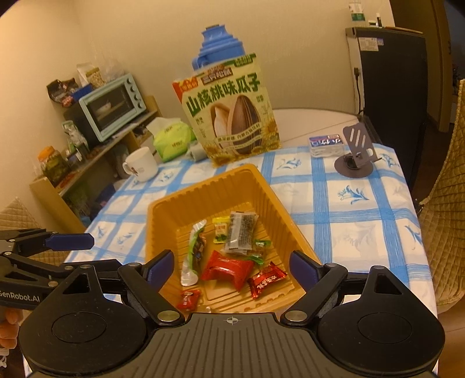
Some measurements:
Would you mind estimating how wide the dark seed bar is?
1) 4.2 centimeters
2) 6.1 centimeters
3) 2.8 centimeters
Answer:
1
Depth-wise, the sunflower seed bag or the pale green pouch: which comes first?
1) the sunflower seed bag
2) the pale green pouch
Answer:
2
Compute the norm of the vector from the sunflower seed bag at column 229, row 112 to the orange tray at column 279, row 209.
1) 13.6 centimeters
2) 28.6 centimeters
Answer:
2
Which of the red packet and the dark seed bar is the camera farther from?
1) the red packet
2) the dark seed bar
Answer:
2
